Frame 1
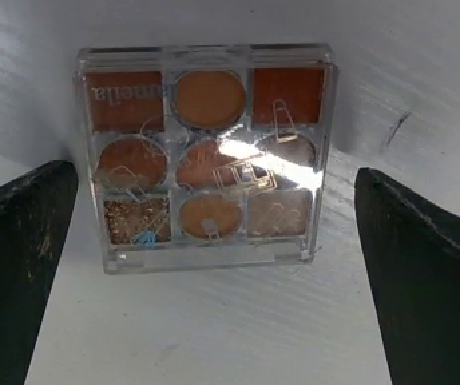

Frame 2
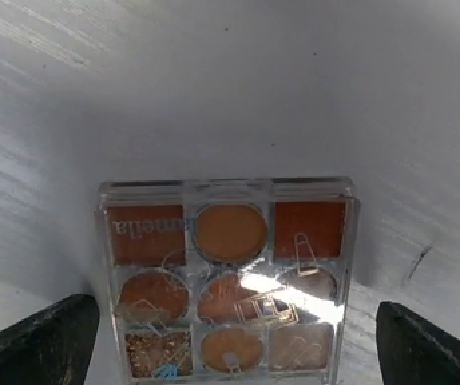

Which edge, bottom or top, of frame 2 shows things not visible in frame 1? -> Top.
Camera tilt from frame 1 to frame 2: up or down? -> Up.
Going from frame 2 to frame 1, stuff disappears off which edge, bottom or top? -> Top.
